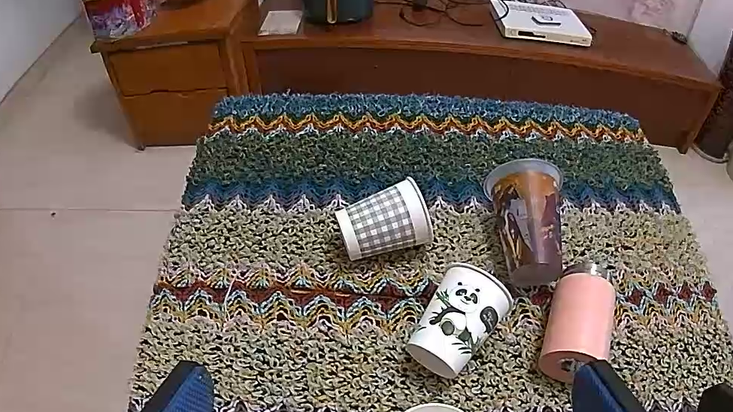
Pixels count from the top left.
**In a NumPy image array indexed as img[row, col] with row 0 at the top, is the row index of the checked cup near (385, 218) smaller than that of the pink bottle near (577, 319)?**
Yes

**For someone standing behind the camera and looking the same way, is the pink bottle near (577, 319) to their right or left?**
Right

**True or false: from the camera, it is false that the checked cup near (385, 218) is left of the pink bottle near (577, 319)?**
False

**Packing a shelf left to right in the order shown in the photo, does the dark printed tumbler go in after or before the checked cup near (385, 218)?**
After

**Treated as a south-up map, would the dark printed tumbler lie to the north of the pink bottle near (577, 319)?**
No

